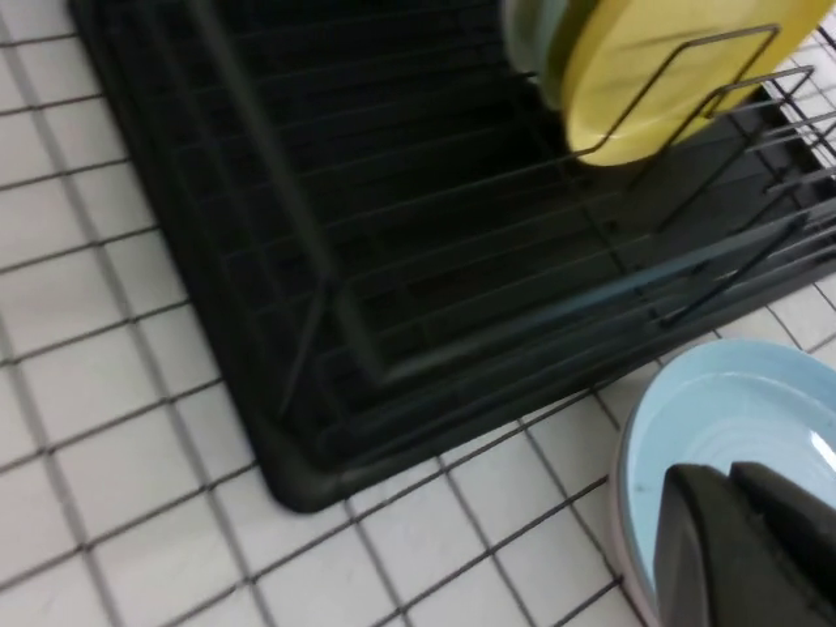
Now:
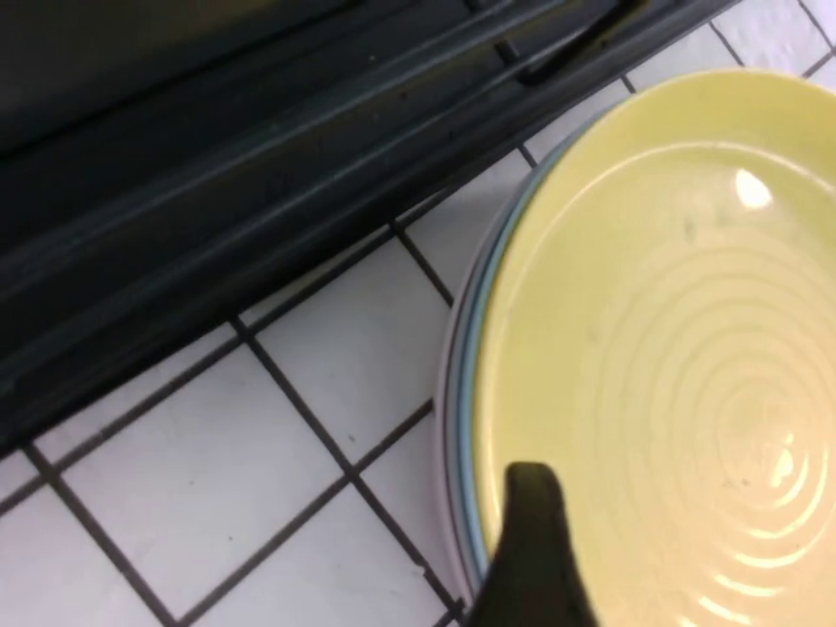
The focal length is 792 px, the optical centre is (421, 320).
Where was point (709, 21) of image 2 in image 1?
[767, 306]
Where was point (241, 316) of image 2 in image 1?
[521, 419]
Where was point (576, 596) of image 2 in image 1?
on the gripper
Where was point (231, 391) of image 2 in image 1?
[517, 451]
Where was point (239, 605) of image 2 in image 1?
[519, 545]
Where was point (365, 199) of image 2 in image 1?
[579, 373]
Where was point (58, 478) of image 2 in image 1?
[449, 472]
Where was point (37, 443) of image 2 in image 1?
[442, 455]
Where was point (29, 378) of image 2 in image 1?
[446, 425]
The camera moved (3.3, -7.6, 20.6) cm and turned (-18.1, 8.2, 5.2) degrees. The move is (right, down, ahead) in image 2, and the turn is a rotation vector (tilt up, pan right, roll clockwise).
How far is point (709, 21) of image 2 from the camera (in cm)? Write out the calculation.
Same point in image 1: (767, 306)
Lens distortion: small
Without the rotation = (767, 306) rotated by (18.1, -8.2, -5.2) degrees = (641, 26)
Disparity in x = 641 − 709 = -68 px
Pixels from centre = 641 − 421 = 220 px
Depth = (focal length × move right − pixels from centre × move ahead) ÷ disparity = (792 × 3.3 − 220 × 20.6) ÷ (-68) = (2613.6 − 4532) ÷ (-68) = -1918.4 ÷ (-68) = 28.2 cm
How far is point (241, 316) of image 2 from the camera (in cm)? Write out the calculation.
Same point in image 1: (521, 419)
Lens distortion: small
Without the rotation = (521, 419) rotated by (18.1, -8.2, -5.2) degrees = (404, 162)
Disparity in x = 404 − 241 = 163 px
Pixels from centre = 404 − 421 = -17 px
Depth = (focal length × move right − pixels from centre × move ahead) ÷ disparity = (792 × 3.3 − (-17) × 20.6) ÷ 163 = (2613.6 − (-350.2)) ÷ 163 = 2963.8 ÷ 163 = 18.2 cm
